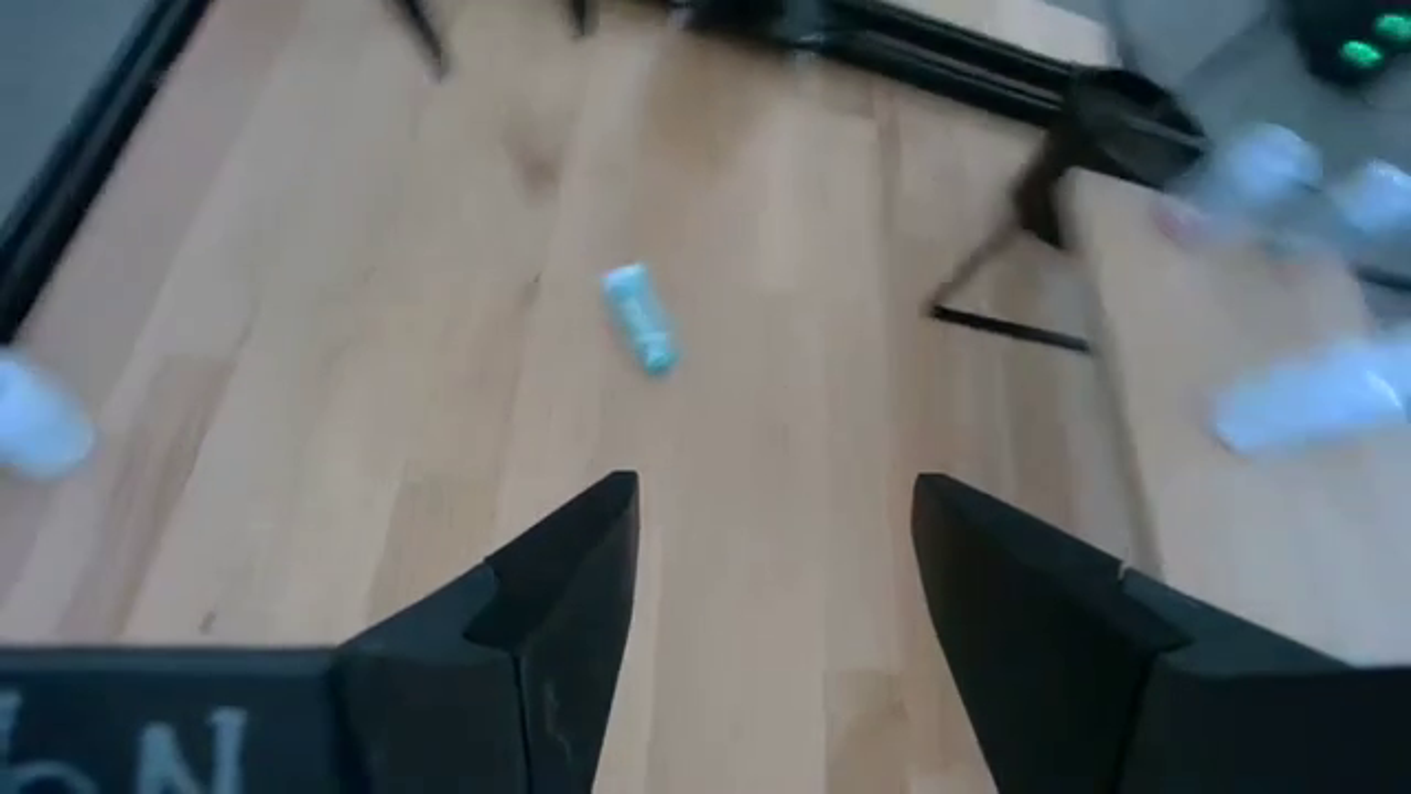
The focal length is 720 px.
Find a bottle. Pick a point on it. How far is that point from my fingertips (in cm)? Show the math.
Where the fingertips would meet: pixel (776, 512), depth: about 10.9 cm
Bottle: pixel (640, 316), depth: about 43.8 cm
Forward = object depth - fingertip depth = 43.8 - 10.9 = 32.9 cm
Right of the fingertips: about -5.1 cm
Down from the fingertips: about -6.4 cm
Straight-line distance = sqrt(forward^2 + right^2 + down^2) = sqrt(32.9^2 + (-5.1)^2 + (-6.4)^2) = 33.9 cm
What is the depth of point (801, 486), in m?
0.43
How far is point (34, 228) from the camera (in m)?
0.37
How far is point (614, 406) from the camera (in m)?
0.42
